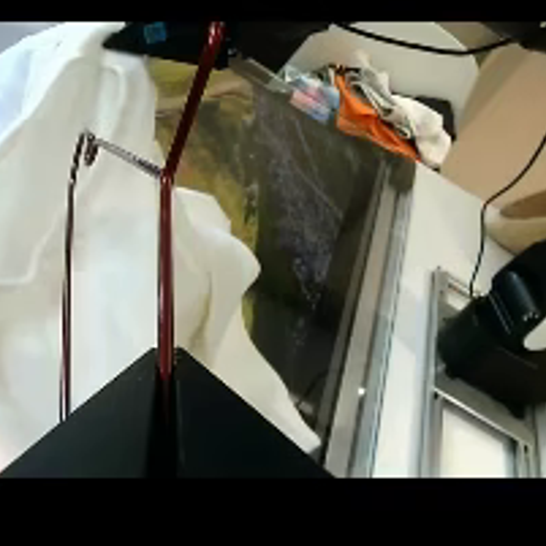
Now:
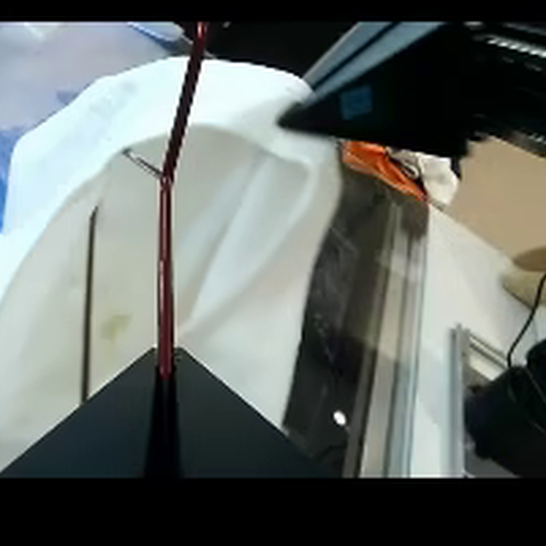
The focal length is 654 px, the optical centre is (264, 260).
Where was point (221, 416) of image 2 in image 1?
on the gripper
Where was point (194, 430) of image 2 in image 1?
on the gripper
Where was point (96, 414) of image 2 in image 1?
on the gripper
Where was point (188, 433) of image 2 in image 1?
on the gripper
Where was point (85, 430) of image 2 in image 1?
on the gripper
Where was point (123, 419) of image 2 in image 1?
on the gripper
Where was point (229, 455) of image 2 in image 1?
on the gripper
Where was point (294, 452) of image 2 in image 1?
on the gripper
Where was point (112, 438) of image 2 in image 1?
on the gripper
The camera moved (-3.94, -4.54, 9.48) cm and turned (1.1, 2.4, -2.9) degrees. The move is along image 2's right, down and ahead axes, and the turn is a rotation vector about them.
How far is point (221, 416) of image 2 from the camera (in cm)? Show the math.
Same point in image 1: it moves with the camera, so can't triangulate
Depth by eye ≈ 12.0 cm
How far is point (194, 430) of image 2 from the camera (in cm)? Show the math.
Same point in image 1: it moves with the camera, so can't triangulate
Depth by eye ≈ 11.4 cm
